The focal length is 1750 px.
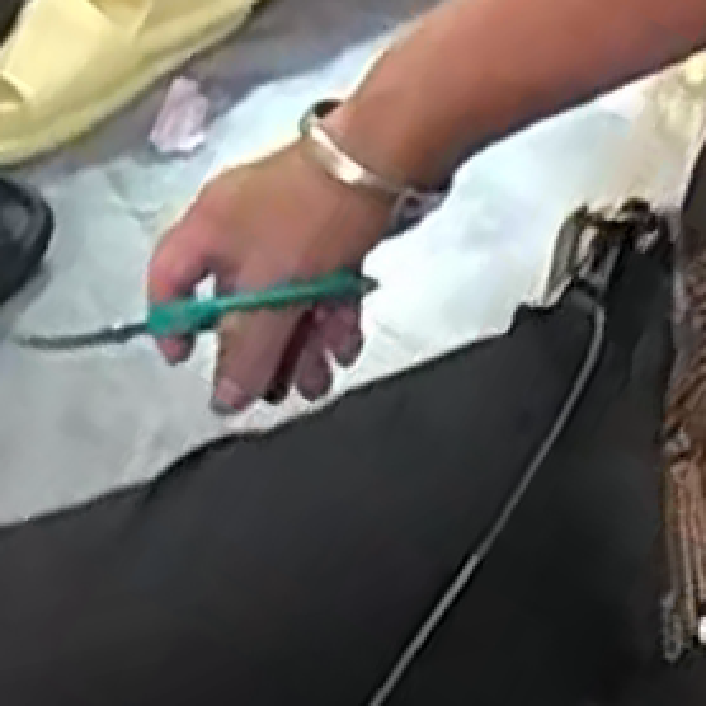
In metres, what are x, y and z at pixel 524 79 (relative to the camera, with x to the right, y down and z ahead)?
(0.059, -0.094, 0.597)

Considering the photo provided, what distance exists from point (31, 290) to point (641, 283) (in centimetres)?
67.2

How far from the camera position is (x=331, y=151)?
0.615 metres

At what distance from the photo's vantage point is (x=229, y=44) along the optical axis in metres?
1.342

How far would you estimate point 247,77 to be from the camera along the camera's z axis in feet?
4.387

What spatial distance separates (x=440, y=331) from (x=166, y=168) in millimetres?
273

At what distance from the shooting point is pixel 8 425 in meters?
1.075

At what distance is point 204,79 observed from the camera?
1321 millimetres

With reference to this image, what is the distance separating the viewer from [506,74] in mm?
595

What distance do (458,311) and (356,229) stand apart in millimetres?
457

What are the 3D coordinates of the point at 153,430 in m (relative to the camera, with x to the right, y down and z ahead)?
(-0.123, 0.047, 1.088)

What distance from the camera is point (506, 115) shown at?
609 millimetres

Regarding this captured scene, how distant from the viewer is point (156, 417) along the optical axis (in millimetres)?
1089

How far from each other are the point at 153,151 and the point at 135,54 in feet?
0.261

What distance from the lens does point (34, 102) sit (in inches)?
48.34

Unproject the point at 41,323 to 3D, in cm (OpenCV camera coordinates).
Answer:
(-20.4, -2.0, 115.5)
